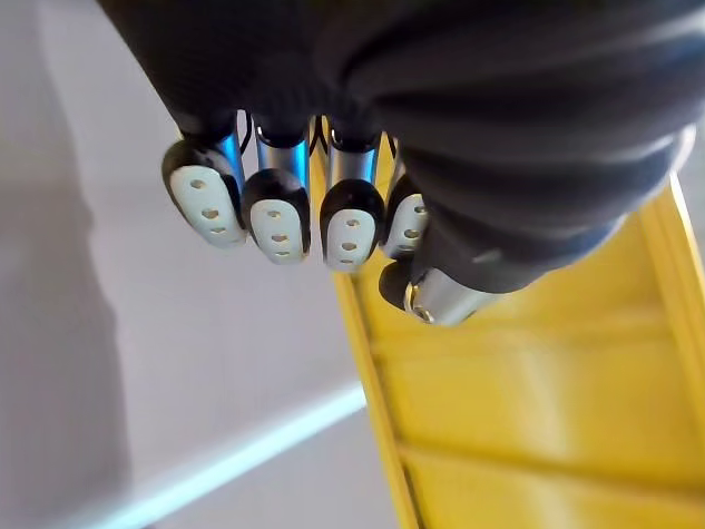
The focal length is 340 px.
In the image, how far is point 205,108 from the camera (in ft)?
0.246

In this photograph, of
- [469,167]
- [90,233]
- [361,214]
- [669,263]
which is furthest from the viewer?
[90,233]

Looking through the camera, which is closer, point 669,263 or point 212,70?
point 212,70

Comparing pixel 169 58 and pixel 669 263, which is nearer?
pixel 169 58

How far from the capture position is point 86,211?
533 mm

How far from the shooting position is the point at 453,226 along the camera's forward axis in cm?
8.6

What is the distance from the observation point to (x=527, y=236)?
70 millimetres

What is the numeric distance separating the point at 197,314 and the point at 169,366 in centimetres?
9.2

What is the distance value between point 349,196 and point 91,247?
0.563 m

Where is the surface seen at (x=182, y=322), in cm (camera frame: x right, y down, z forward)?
(-28.4, 9.7, 56.9)

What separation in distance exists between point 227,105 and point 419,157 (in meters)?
0.040

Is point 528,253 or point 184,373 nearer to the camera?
point 528,253

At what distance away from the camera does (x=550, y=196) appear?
5.6cm

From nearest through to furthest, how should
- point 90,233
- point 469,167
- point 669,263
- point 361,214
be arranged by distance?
point 469,167
point 361,214
point 669,263
point 90,233

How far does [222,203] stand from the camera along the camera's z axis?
12.0 centimetres

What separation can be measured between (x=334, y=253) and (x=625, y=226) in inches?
8.65

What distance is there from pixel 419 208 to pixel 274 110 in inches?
2.69

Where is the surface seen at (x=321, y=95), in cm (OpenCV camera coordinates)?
(-0.6, -3.1, 6.3)

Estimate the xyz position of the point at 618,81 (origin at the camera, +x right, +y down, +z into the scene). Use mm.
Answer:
(34, -24, 43)

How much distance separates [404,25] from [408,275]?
0.356 ft

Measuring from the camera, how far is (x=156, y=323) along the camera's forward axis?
0.548 metres

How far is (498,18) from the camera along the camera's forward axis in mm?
45

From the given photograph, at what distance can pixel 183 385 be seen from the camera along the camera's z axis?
552mm
